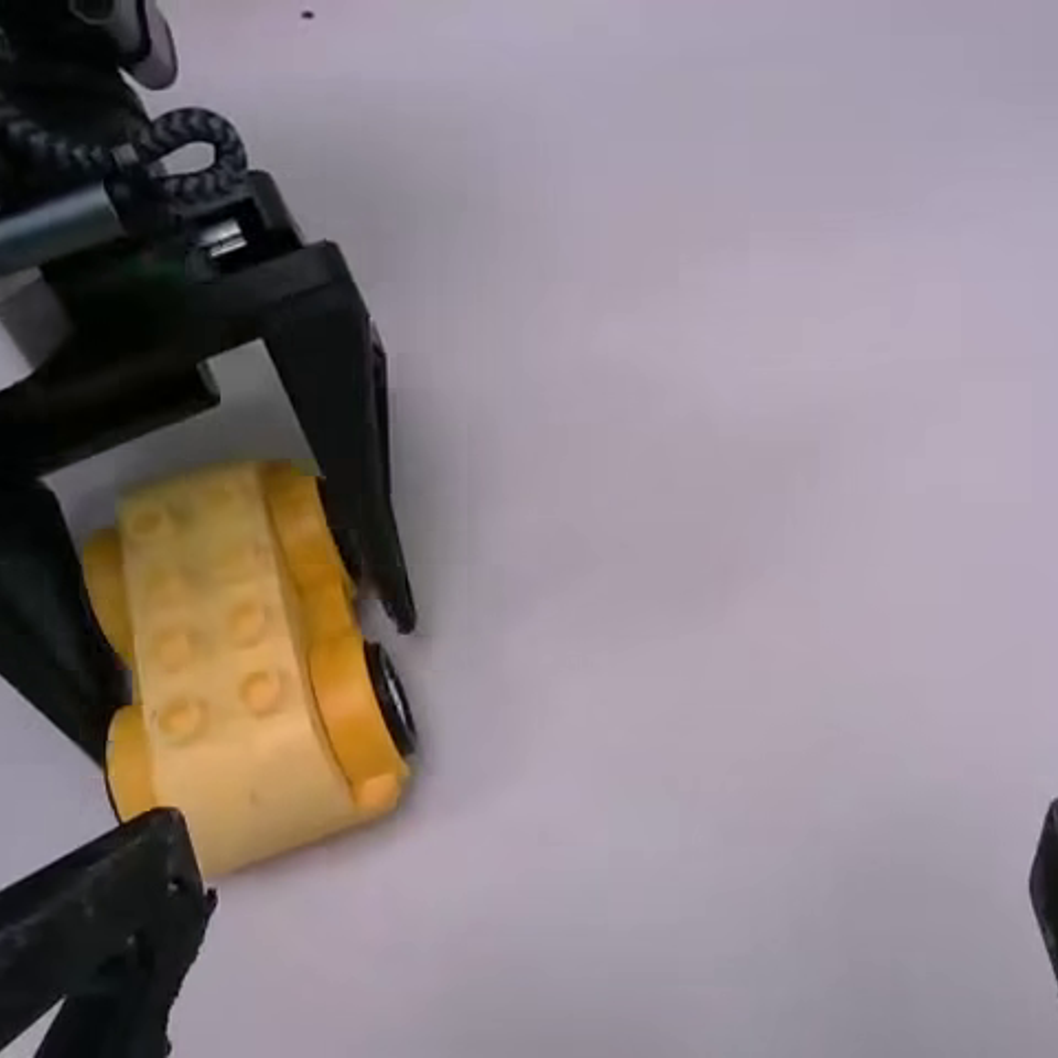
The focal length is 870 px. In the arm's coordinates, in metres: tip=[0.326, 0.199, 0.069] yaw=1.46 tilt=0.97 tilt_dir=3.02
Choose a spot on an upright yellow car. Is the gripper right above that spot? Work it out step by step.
Upright yellow car: at (225, 662)
Where the gripper would land: (613, 941)
Offset right in the picture ≈ -0.079 m
Offset up in the picture ≈ 0.049 m
Picture right, in the arm's axes = (cos(yaw), sin(yaw)) = (cos(1.46), sin(1.46)) = (0.111, 0.994)
Picture up, in the arm's axes = (-sin(yaw), cos(yaw)) = (-0.994, 0.111)
Move = offset right × picture right + offset up × picture up = -0.079 × (0.111, 0.994) + 0.049 × (-0.994, 0.111) = (-0.057, -0.073) m
New position = tip + move = (0.326, 0.199) + (-0.057, -0.073) = (0.269, 0.126) m
Distance to move = √((-0.057)² + (-0.073)²) = 0.093 m
Lined up (within 0.02 m)? 0.093 ≥ 0.02, so no
